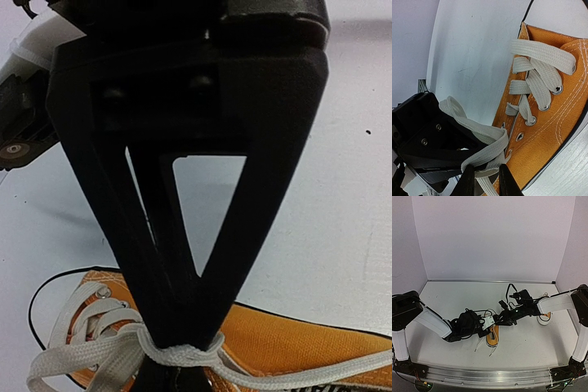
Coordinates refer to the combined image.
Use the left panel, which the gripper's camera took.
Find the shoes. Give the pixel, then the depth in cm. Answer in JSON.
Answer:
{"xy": [312, 344], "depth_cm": 9.4}

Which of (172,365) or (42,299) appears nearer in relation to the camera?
(172,365)

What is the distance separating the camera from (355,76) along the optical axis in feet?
0.75

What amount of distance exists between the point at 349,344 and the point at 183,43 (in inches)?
4.54

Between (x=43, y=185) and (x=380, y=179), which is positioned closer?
(x=380, y=179)

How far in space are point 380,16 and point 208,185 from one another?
1.129 feet

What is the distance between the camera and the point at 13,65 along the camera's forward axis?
0.269ft

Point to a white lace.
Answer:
[181, 355]

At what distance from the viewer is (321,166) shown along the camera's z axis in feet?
0.63

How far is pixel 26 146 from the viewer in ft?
0.36

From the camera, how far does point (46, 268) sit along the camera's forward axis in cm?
24.2

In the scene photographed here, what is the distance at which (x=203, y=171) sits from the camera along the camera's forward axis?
23.5 centimetres

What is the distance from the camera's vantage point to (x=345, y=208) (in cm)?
16.7

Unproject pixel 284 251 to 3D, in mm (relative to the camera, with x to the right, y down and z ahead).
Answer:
(56, 35, 168)

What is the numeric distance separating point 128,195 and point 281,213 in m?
0.14

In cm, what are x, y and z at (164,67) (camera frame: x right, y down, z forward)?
(-0.6, -2.5, 5.0)

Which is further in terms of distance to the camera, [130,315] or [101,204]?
[130,315]

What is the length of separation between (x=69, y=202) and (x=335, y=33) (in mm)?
384

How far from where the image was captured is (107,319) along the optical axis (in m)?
0.13
